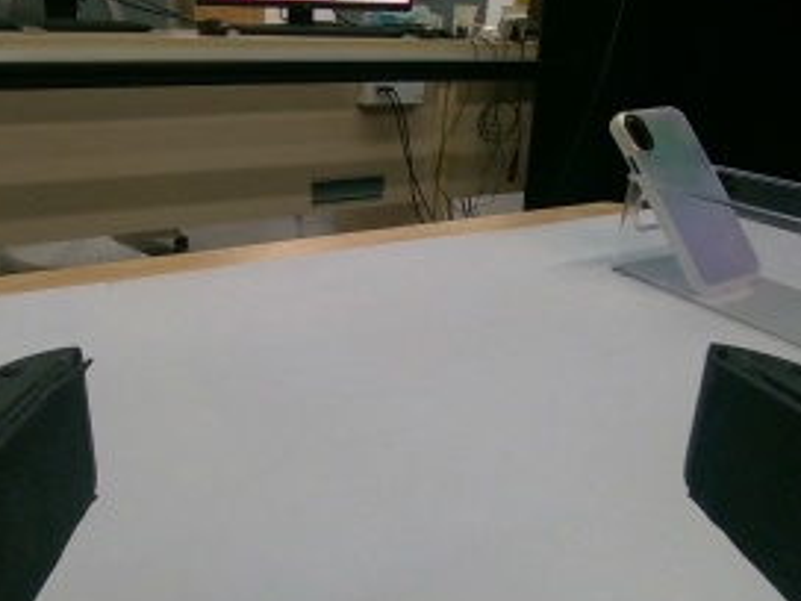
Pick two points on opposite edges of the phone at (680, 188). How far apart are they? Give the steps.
True size ≈ 15.2 cm
Edges: (641, 109), (733, 293)
Apparent size = √((733 - 641)² + (293 - 109)²) = 206 px
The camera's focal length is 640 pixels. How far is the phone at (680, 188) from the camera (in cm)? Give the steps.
Depth = focal length · true size / apparent size = 640 · 15.2 / 206 = 47.2 cm
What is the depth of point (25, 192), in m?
1.329
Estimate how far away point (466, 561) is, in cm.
22.3
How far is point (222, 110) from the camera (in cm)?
141.4
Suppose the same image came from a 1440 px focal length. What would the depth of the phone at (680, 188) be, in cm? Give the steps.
Depth = focal length · true size / apparent size = 1440 · 15.2 / 206 = 106.3 cm
